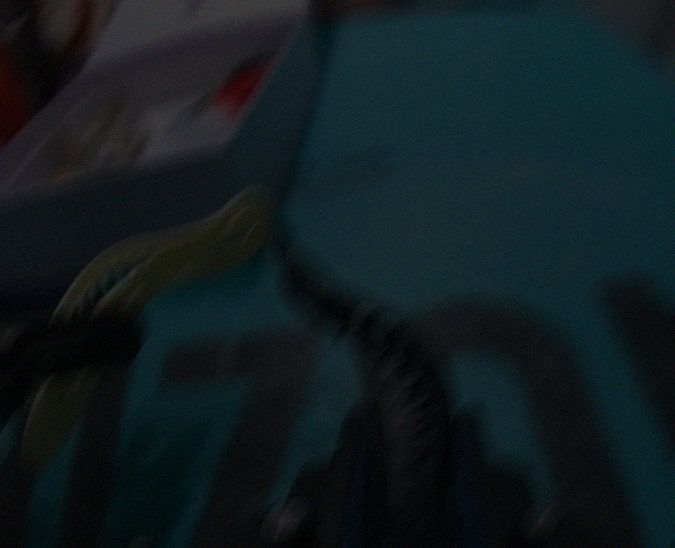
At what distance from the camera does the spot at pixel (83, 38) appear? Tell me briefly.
Somewhere near 45.8 centimeters.

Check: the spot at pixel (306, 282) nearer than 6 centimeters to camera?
no

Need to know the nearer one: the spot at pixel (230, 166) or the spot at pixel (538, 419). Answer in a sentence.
I'd say the spot at pixel (538, 419).

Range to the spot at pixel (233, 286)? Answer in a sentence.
The depth is 22.7 centimeters.

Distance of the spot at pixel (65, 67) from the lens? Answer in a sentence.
The spot at pixel (65, 67) sits about 48.1 centimeters away.

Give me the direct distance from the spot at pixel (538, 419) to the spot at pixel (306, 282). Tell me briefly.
roughly 9.0 centimeters

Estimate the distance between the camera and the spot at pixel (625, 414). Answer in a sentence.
The spot at pixel (625, 414) sits about 14.3 centimeters away.

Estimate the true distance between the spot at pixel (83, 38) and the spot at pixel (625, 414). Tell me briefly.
Around 58.8 centimeters, point to point.

